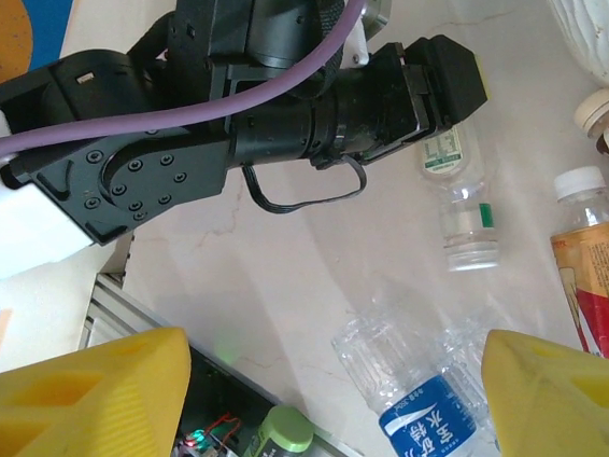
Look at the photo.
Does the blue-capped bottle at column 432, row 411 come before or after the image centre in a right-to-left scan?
Before
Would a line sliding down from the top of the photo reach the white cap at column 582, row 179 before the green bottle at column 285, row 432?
Yes
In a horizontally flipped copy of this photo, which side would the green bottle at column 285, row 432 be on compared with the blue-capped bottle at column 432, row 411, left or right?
Right
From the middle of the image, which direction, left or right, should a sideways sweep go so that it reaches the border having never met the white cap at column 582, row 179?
Left
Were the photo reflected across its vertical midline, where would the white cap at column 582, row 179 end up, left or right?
Left
